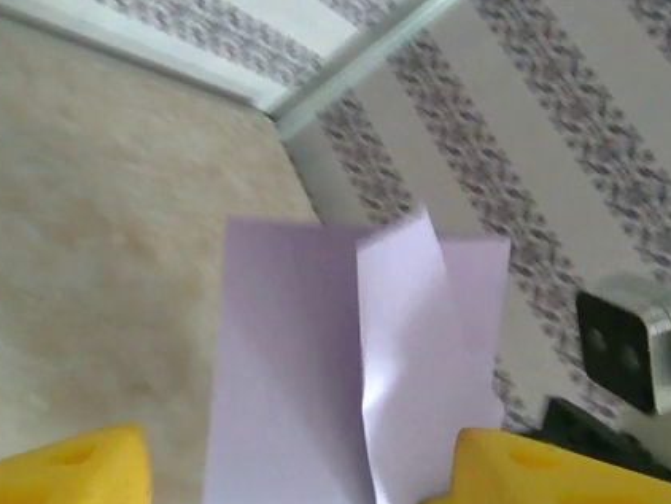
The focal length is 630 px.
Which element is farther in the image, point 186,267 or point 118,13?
point 118,13

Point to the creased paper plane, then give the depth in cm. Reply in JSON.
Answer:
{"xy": [291, 383], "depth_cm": 19.9}

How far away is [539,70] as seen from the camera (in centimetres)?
77.3

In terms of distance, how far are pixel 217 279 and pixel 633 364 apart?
0.43 metres

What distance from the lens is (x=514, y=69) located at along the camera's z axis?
2.590ft

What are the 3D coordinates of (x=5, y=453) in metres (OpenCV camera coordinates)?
(-0.191, 0.117, 0.353)

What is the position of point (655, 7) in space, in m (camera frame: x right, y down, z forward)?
(0.359, -0.275, 0.709)

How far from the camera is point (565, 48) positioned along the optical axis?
2.487 feet

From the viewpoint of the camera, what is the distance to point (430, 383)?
20.6 centimetres

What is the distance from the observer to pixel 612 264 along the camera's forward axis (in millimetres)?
724

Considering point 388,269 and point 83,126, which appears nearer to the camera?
point 388,269

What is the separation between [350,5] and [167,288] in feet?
1.55

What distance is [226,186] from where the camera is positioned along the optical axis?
697 mm

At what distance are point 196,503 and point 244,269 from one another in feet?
1.02

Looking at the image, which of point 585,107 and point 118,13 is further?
point 585,107

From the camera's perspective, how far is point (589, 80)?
74.3 centimetres

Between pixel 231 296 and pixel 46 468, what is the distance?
0.12 m

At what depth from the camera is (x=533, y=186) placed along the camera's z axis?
77.2cm
